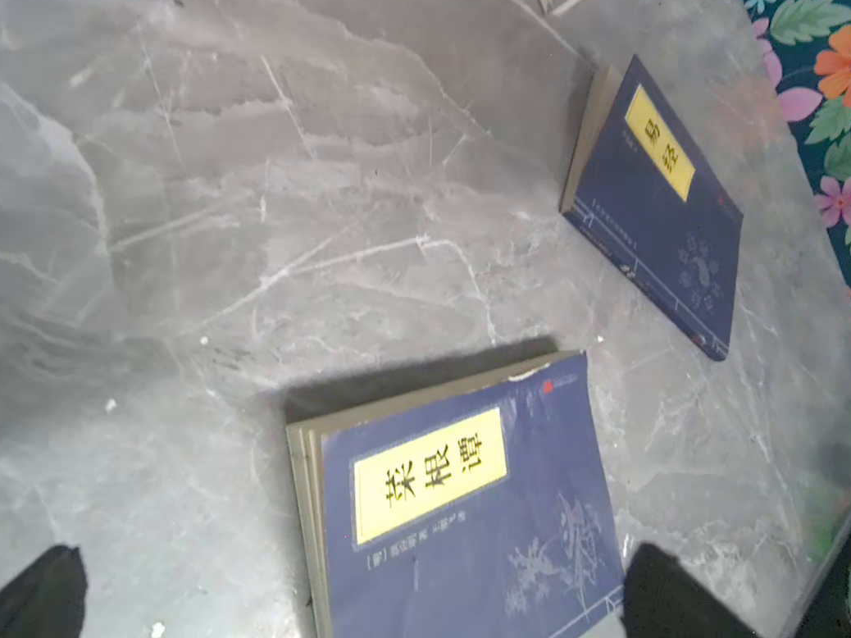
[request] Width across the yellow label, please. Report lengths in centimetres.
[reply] About 3.3 cm, judging by the image.
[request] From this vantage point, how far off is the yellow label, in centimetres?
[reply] The yellow label sits about 24.4 cm away.
